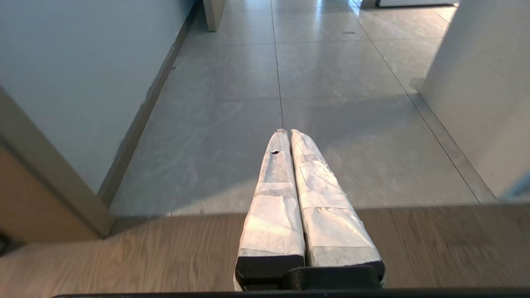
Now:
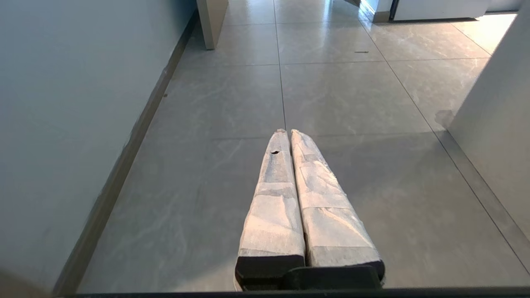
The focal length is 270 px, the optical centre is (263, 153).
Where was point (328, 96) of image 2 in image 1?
[317, 68]
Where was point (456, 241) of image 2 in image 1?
[418, 171]
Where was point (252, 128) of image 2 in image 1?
[251, 92]
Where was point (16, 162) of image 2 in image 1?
[70, 93]
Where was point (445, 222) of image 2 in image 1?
[411, 158]
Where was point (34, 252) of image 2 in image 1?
[81, 166]
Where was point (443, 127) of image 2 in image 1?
[415, 91]
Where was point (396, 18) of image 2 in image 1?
[381, 4]
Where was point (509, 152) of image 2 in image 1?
[462, 100]
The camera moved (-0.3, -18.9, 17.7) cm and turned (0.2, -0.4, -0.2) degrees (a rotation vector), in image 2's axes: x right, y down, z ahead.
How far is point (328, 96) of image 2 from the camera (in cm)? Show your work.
In image 1: (317, 68)
Lens distortion: small
Corrected for the turn = (317, 68) rotated by (-0.2, 0.4, 0.2) degrees = (319, 69)
Parallax in y = 69 − 96 = -27 px
Pixels from centre = 69 − 153 = -84 px
Depth = (focal length × move down − pixels from centre × move ahead) ÷ parallax = (270 × (-18.9) − (-84) × 17.7) ÷ (-27) = (-5103 − (-1486.8)) ÷ (-27) = -3616.2 ÷ (-27) = 133.9 cm
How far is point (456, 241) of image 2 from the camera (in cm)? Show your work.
In image 1: (418, 171)
Lens distortion: small
Corrected for the turn = (418, 171) rotated by (-0.2, 0.4, 0.2) degrees = (420, 173)
Parallax in y = 173 − 241 = -68 px
Pixels from centre = 173 − 153 = 20 px
Depth = (focal length × move down − pixels from centre × move ahead) ÷ parallax = (270 × (-18.9) − 20 × 17.7) ÷ (-68) = (-5103 − 354) ÷ (-68) = -5457 ÷ (-68) = 80.2 cm
